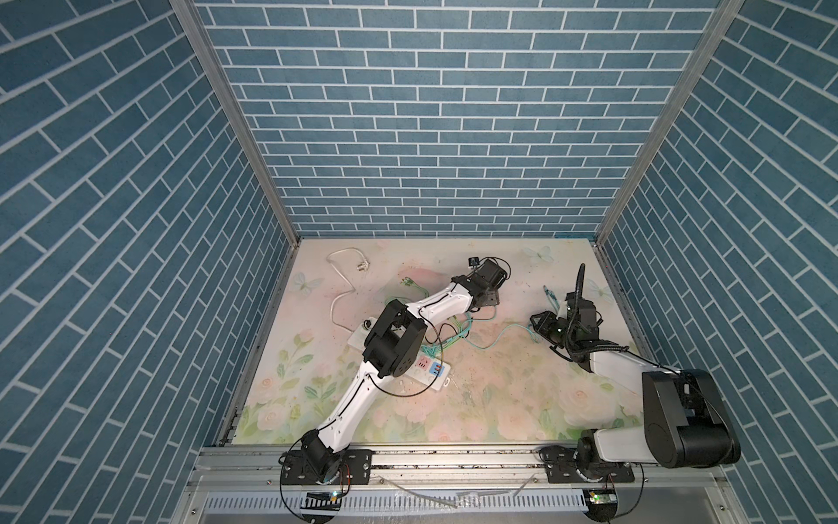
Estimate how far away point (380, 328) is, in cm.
63.5
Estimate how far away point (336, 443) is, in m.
0.640
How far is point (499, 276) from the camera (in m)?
0.842
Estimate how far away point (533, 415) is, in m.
0.834
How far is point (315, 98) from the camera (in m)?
0.881
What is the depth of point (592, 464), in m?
0.693
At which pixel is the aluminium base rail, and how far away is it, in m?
(501, 481), 0.744 m
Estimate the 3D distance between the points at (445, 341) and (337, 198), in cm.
62.7
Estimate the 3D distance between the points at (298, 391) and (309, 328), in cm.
18.8
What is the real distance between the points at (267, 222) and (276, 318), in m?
0.340
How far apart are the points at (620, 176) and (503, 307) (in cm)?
59.1
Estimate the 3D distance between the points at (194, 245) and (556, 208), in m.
1.106
